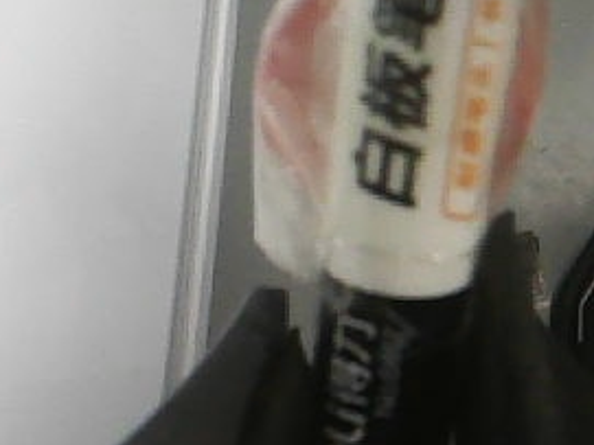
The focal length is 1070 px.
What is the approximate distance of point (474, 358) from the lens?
10.7cm

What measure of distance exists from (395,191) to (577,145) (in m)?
1.042

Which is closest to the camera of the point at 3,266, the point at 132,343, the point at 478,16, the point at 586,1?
the point at 478,16

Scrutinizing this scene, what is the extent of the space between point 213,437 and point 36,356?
0.280 metres

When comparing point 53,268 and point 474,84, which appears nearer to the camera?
point 474,84

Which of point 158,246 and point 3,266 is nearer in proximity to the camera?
point 3,266

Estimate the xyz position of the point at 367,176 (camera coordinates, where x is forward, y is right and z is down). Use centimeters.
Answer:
(9.9, 0.6, -0.4)

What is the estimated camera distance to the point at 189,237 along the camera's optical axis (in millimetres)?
407

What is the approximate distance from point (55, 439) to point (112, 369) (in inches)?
1.18

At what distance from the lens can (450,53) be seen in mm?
91

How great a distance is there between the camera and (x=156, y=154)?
1.304 ft

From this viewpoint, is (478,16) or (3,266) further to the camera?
(3,266)

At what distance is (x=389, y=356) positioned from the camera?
4.20 inches

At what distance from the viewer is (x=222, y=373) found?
3.98 inches

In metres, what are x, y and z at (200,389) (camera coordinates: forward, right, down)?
(0.098, -0.008, 0.015)

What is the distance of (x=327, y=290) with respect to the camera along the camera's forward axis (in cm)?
10.9

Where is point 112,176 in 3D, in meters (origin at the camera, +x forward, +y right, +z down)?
(0.381, -0.064, -0.016)

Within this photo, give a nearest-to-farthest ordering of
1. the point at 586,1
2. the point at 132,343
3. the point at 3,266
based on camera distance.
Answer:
the point at 3,266 < the point at 132,343 < the point at 586,1

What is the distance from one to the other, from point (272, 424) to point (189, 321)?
0.314 m

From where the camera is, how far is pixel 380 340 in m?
0.107

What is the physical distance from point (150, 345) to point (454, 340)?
0.294m

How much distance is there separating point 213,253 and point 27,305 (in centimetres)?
8.2

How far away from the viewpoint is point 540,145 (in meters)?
1.103
